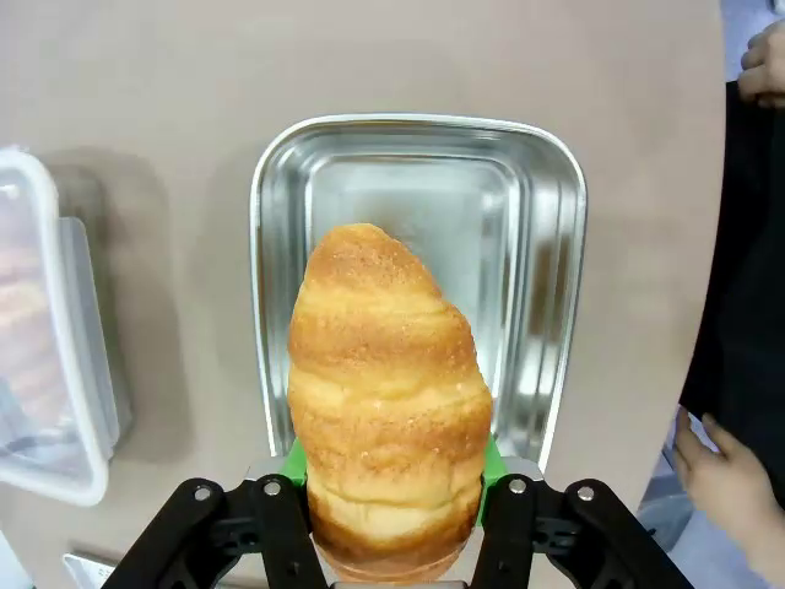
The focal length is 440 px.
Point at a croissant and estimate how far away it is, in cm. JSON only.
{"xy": [386, 387], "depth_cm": 9.4}
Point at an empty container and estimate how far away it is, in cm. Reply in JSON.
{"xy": [417, 161], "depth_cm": 20.2}
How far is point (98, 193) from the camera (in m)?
0.20
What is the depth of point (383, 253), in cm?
10.1
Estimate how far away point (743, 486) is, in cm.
28.8
